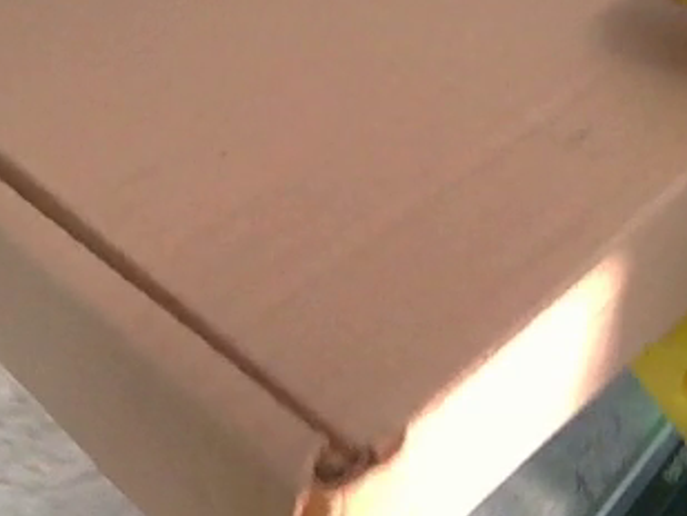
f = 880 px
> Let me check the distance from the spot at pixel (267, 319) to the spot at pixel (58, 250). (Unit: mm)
That's roughly 25 mm.
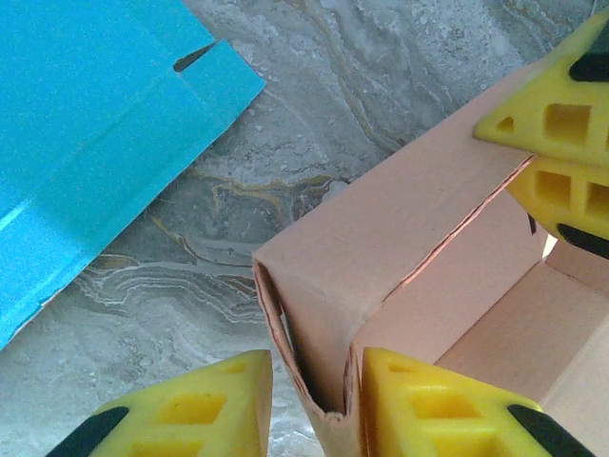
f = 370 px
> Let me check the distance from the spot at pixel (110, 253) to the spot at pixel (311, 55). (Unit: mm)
That's roughly 116 mm.
